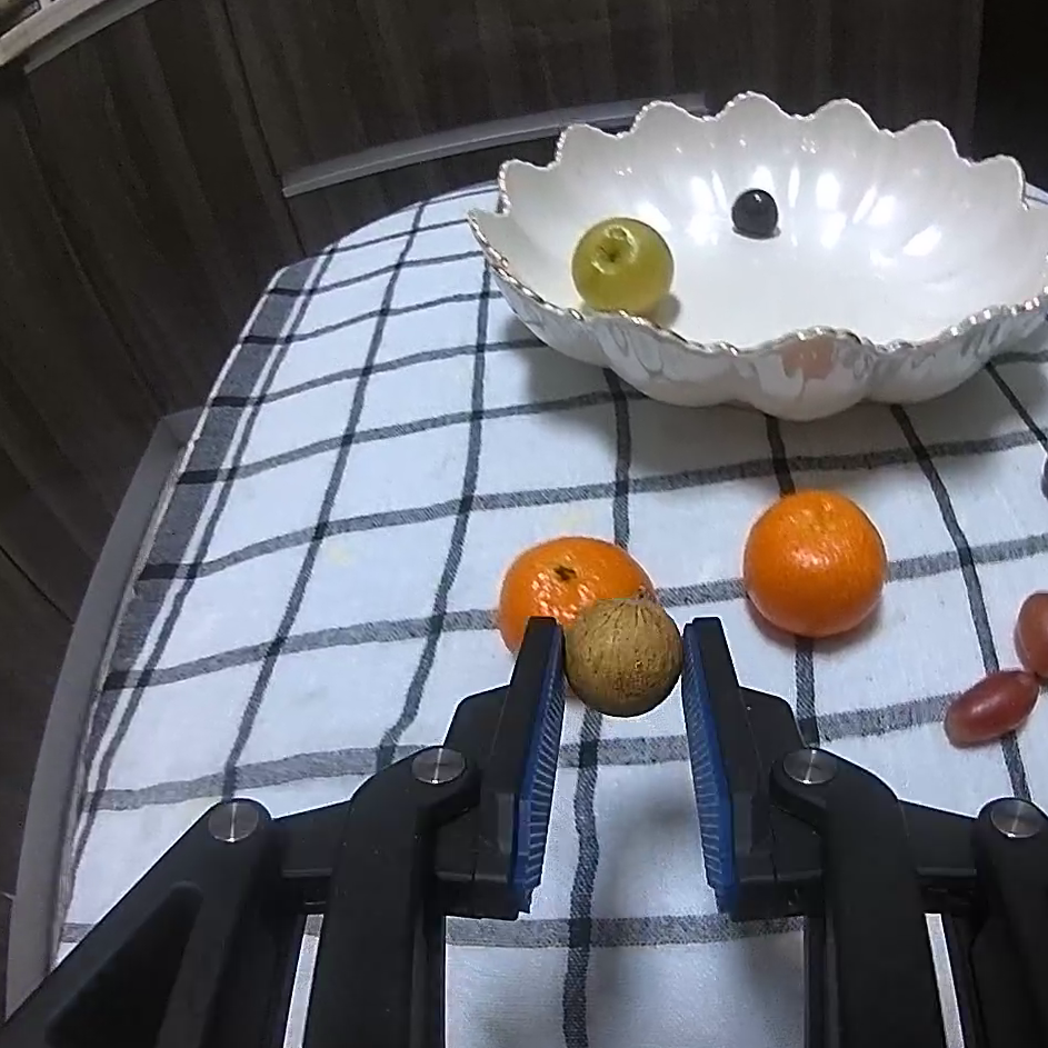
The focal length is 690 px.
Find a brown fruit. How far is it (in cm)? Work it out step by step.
Position in the image: (622, 657)
Endpoints: (619, 597), (630, 716)
Apparent size = sqrt((630 - 619)**2 + (716 - 597)**2) = 120 px
Real size ~ 2.1 cm
Distance from the camera = focal length * real size / apparent size = 690 * 2.1 / 120 = 12.1 cm
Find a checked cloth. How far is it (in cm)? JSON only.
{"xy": [365, 510], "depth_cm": 26.3}
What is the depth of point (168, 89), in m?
0.658
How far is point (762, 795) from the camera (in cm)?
7.5
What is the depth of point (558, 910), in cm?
15.1
